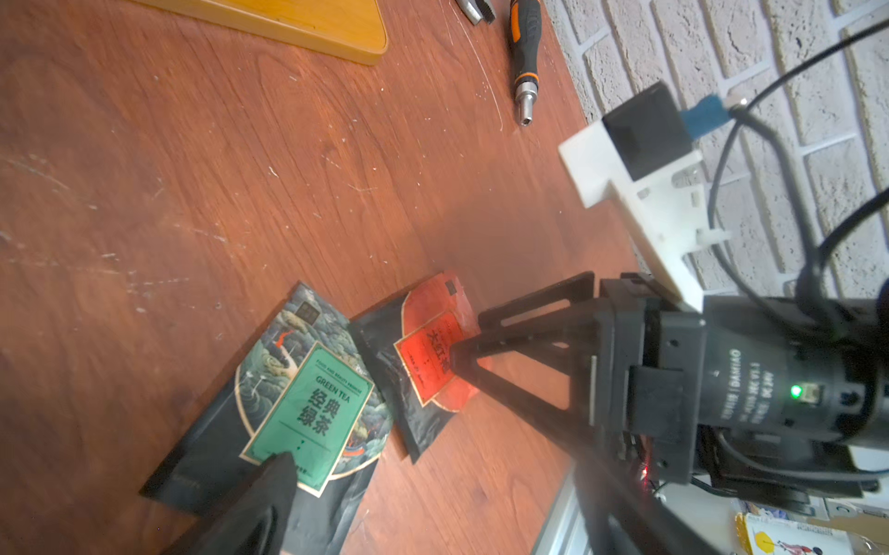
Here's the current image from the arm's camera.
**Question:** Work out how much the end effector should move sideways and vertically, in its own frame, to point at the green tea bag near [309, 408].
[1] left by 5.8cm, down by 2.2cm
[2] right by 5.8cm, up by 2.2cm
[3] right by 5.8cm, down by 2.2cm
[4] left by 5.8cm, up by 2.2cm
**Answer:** [1]

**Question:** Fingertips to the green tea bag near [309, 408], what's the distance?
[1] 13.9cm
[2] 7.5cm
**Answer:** [2]

